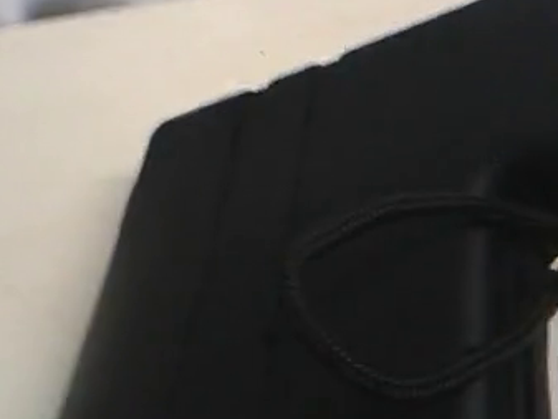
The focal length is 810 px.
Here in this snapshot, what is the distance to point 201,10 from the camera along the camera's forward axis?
1.651 ft

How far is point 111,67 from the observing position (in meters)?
0.462

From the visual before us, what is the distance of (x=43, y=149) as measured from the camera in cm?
42.2

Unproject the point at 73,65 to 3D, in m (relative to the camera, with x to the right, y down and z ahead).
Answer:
(-0.116, -0.082, 0.456)

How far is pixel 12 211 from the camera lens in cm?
39.9

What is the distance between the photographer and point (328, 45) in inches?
20.07

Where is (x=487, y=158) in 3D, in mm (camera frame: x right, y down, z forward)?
(60, -15, 236)

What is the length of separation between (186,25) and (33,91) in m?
0.105

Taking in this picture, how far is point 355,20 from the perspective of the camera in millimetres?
528

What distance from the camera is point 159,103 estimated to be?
455 millimetres

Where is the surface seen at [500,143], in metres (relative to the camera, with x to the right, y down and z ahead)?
(0.064, -0.019, 0.236)

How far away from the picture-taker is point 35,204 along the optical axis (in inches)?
15.92

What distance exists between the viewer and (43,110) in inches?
17.16
